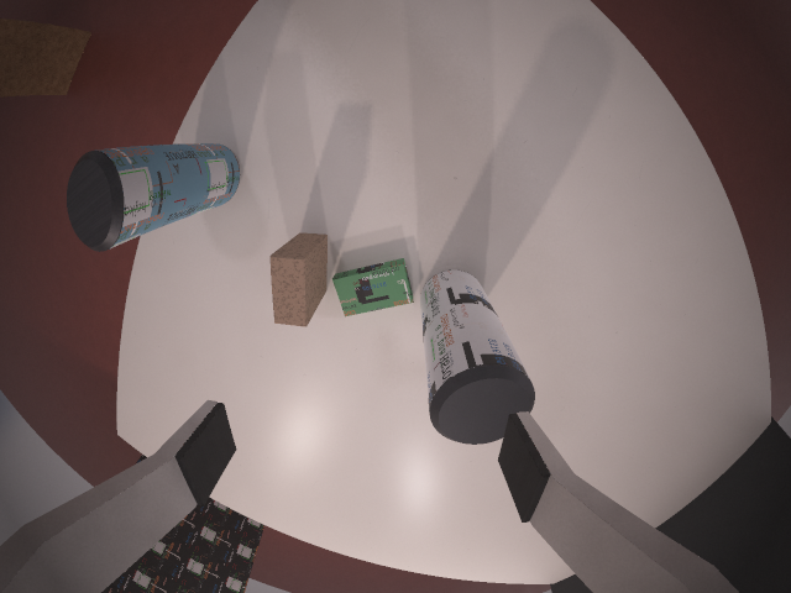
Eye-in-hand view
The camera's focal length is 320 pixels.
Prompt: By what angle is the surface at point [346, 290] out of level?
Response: 0°

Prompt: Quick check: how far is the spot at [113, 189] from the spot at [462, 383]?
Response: 18.4 centimetres

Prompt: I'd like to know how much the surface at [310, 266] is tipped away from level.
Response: 90°

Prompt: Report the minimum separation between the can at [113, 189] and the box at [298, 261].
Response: 6.4 centimetres

